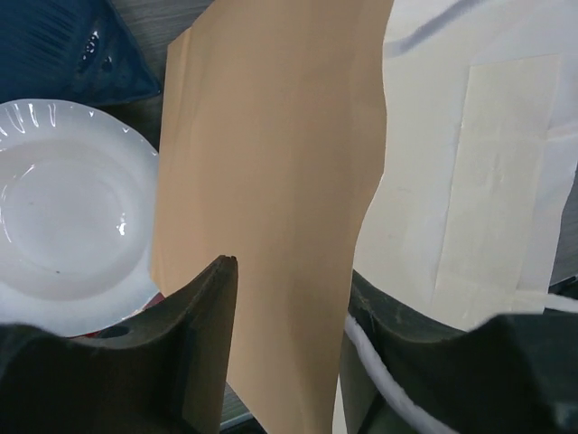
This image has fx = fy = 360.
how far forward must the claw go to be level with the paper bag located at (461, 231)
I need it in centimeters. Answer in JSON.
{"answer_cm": 20.6}

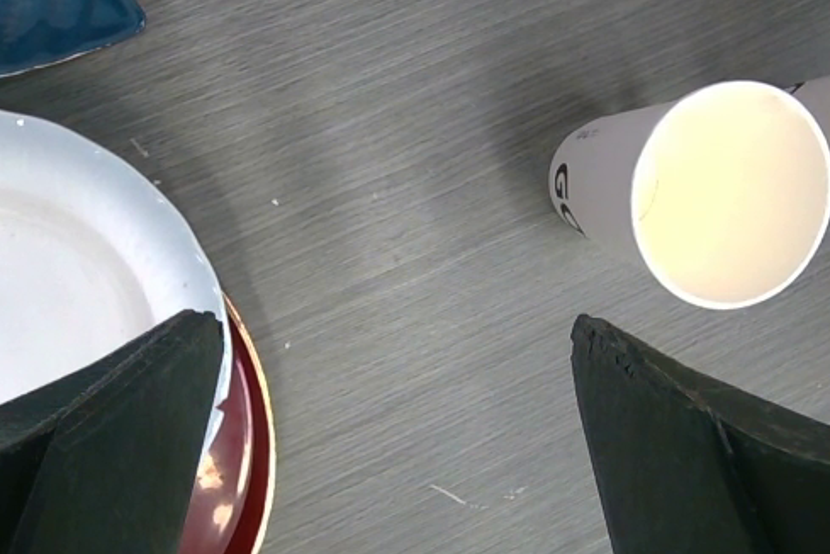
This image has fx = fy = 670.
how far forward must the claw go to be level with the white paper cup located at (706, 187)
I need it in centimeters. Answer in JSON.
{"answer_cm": 14.0}

